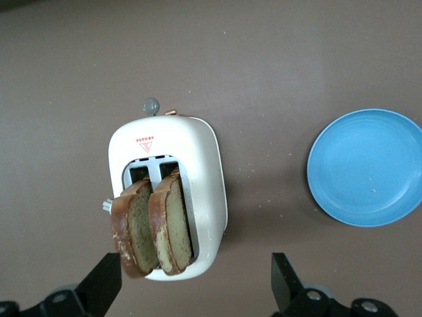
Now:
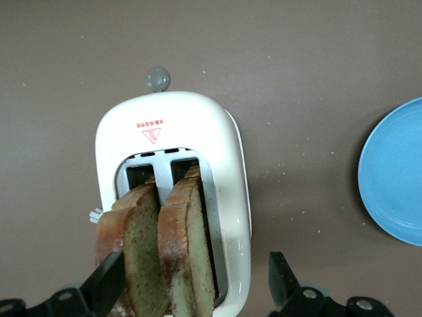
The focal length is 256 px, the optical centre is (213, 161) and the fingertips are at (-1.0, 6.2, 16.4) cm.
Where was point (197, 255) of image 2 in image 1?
[175, 225]
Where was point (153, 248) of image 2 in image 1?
[148, 222]
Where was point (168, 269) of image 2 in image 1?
[154, 230]
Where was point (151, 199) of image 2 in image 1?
[147, 189]
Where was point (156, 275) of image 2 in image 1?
[150, 240]
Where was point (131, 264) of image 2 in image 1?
[132, 229]
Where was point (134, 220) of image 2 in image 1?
[135, 202]
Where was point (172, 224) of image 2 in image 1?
[157, 203]
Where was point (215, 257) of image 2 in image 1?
[191, 230]
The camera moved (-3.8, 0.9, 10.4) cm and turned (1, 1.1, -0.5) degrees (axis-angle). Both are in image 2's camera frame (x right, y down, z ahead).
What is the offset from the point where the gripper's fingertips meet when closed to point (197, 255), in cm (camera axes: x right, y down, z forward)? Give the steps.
In image 1: (175, 225)
Lens distortion: small
Without the rotation = (175, 225) rotated by (-1, -1.1, 0.5) degrees = (169, 230)
Parallax in x = 169 - 197 = -28 px
Pixels from centre = 169 - 213 = -44 px
Depth = (focal length × move right - pixels from centre × move ahead) / parallax = (256 × (-3.8) - (-44) × 10.4) / (-28) = (-972.8 - (-457.6)) / (-28) = -515.2 / (-28) = 18.4 cm
Right of the camera = (x - centre x) × depth / focal length = (197 - 213) × 18.4 / 256 = -1.1 cm
Down from the camera = (y - centre y) × depth / focal length = (255 - 161) × 18.4 / 256 = 6.8 cm
Offset = (right, down, depth) - fingertips = (-1.1, 6.8, 18.4) - (-1.0, 6.2, 16.4) = (-0.1, 0.6, 2.0) cm
Would closing now pinch that exact spot? no
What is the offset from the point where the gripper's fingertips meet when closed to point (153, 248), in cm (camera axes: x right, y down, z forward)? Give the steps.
In image 1: (148, 222)
Lens distortion: small
Without the rotation = (148, 222) rotated by (-1, -1.1, 0.5) degrees = (142, 226)
Parallax in y = 226 - 248 = -22 px
Pixels from centre = 226 - 161 = 65 px
Depth = (focal length × move down - pixels from centre × move ahead) / parallax = (256 × 0.9 - 65 × 10.4) / (-22) = (230.4 - 676) / (-22) = -445.6 / (-22) = 20.3 cm
Right of the camera = (x - centre x) × depth / focal length = (153 - 213) × 20.3 / 256 = -4.8 cm
Down from the camera = (y - centre y) × depth / focal length = (248 - 161) × 20.3 / 256 = 6.9 cm
Offset = (right, down, depth) - fingertips = (-4.8, 6.9, 20.3) - (-1.0, 6.2, 16.4) = (-3.8, 0.7, 3.9) cm
Would closing now pinch that exact spot? no
